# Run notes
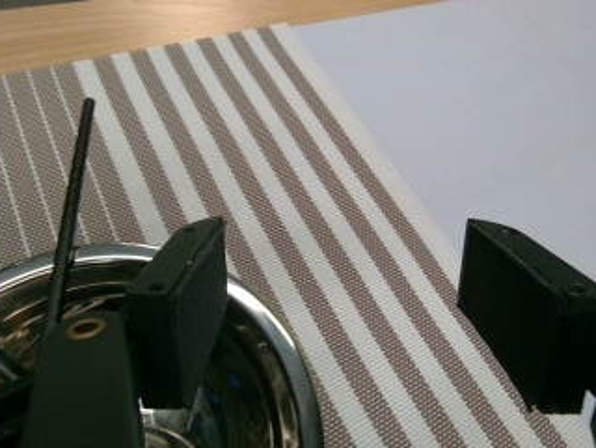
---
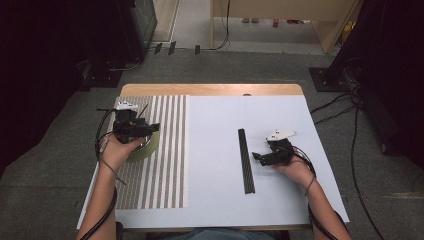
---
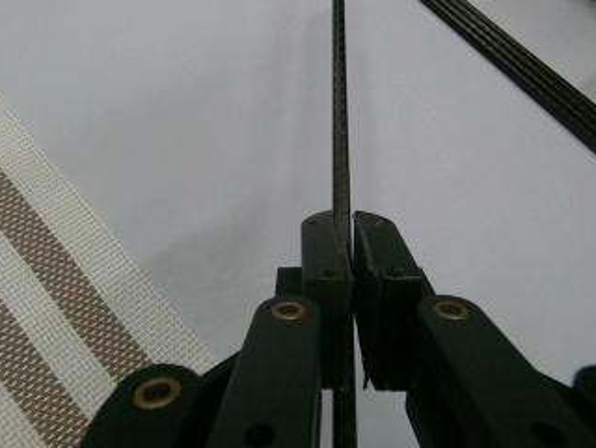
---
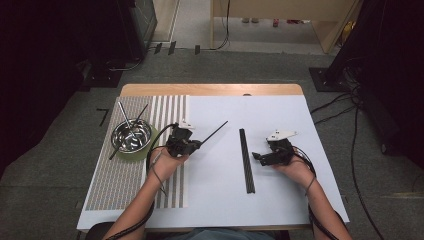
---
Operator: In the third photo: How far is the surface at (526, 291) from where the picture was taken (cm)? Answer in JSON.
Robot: {"estimate_cm": 15.2}
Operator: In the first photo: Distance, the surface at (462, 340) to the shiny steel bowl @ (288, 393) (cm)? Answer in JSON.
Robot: {"estimate_cm": 11.3}
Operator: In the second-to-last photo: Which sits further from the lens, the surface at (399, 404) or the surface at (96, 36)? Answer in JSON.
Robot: {"estimate": "surface at (96, 36)"}
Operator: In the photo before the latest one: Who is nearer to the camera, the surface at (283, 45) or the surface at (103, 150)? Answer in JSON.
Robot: {"estimate": "surface at (103, 150)"}
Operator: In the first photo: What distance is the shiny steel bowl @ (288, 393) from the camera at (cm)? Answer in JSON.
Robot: {"estimate_cm": 13.2}
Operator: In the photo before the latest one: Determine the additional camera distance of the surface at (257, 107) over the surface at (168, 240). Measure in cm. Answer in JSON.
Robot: {"estimate_cm": 2.6}
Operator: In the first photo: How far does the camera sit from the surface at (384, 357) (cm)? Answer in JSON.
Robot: {"estimate_cm": 19.3}
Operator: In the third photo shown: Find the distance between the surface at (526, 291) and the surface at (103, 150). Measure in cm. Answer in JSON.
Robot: {"estimate_cm": 16.8}
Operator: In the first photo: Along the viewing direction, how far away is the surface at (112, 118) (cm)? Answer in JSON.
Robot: {"estimate_cm": 23.6}
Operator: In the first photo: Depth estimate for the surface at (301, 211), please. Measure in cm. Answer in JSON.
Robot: {"estimate_cm": 22.5}
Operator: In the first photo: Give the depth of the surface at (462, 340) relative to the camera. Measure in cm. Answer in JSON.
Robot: {"estimate_cm": 20.3}
